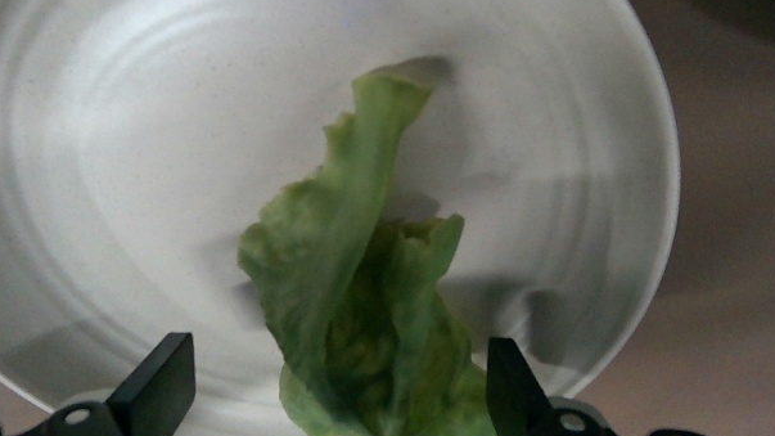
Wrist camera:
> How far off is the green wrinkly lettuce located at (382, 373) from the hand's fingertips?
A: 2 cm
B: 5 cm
B
